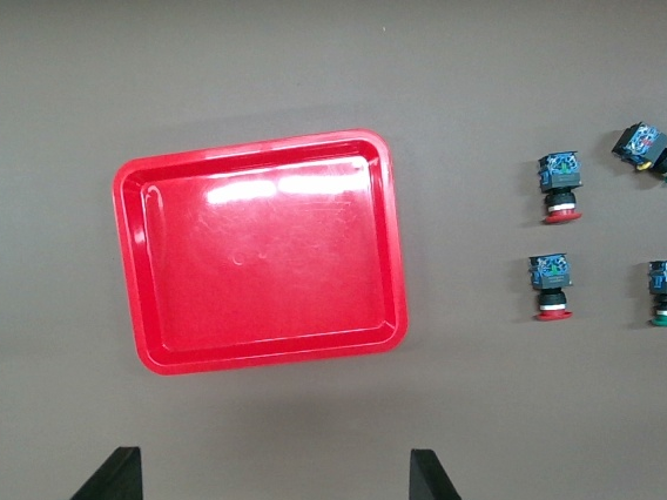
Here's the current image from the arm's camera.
Check whether the red tray measures more than 5.6 inches from side to side. Yes or no?
Answer: yes
